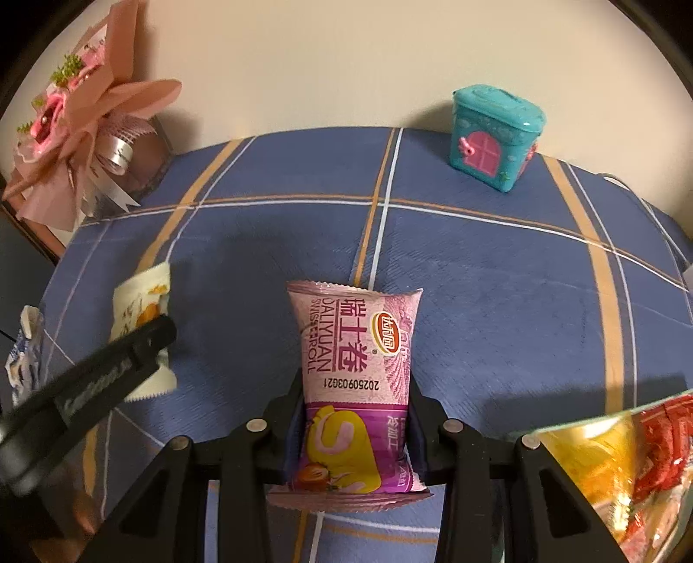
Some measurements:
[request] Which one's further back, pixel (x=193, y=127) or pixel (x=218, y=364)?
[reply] pixel (x=193, y=127)
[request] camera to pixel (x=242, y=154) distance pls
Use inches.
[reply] 11.1 inches
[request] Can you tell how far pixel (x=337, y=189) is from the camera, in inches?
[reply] 8.6 inches
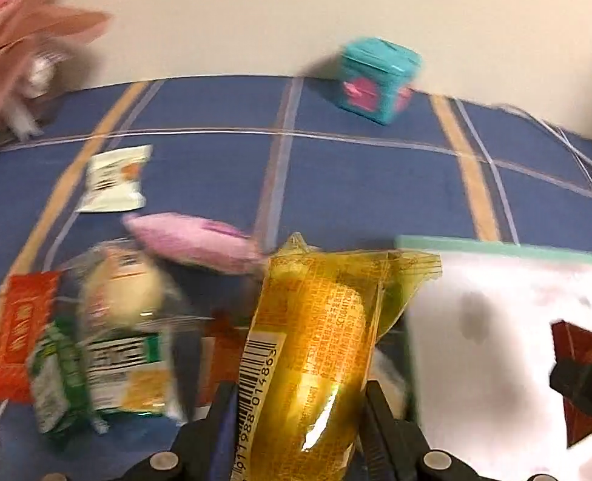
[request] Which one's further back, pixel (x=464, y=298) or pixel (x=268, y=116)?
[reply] pixel (x=268, y=116)
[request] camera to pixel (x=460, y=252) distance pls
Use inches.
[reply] 11.1 inches
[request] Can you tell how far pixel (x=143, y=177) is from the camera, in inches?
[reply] 13.7 inches
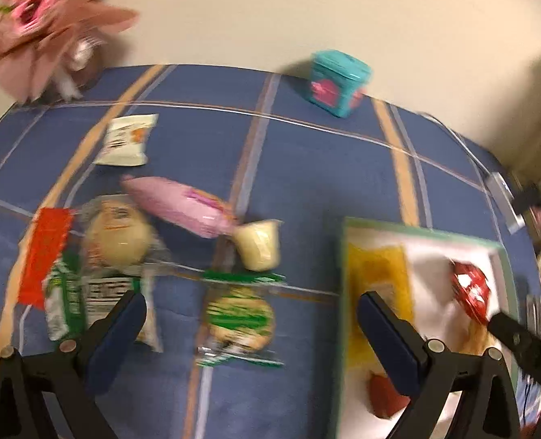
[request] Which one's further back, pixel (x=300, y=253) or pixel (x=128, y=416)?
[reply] pixel (x=300, y=253)
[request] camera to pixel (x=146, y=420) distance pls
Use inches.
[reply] 5.2 inches
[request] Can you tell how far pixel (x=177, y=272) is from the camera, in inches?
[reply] 7.9 inches
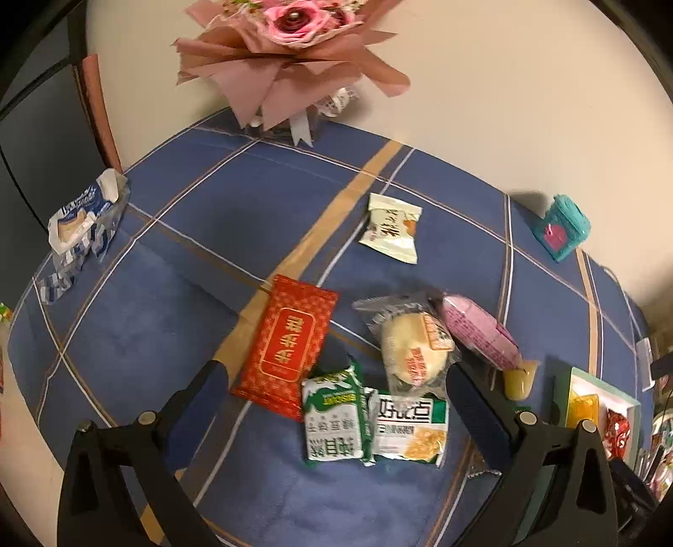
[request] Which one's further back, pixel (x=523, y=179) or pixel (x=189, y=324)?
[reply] pixel (x=523, y=179)
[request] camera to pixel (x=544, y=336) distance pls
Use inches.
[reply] 9.3 inches
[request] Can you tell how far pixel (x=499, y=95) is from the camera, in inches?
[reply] 10.3 inches
